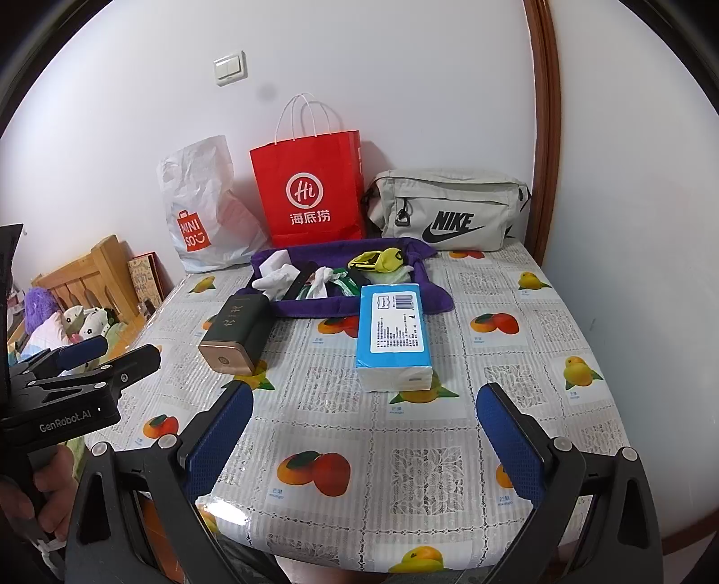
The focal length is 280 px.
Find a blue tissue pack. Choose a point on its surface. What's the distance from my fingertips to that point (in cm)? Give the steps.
Where the fingertips would meet: at (367, 382), depth ≈ 12.9 cm
Blue tissue pack: at (393, 333), depth ≈ 34.5 cm
Forward = object depth - fingertip depth = 34.5 - 12.9 = 21.6 cm
Right of the fingertips ≈ 3.4 cm
Down from the fingertips ≈ -0.2 cm
Distance = √(forward² + right² + down²) = √(21.6² + 3.4² + (-0.2)²) = 21.9 cm
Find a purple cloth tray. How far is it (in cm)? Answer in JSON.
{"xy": [315, 308], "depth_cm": 45.1}
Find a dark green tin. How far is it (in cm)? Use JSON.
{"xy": [236, 330], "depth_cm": 36.7}
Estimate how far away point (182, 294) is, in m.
0.577
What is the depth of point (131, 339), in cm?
72.1
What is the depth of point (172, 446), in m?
0.062
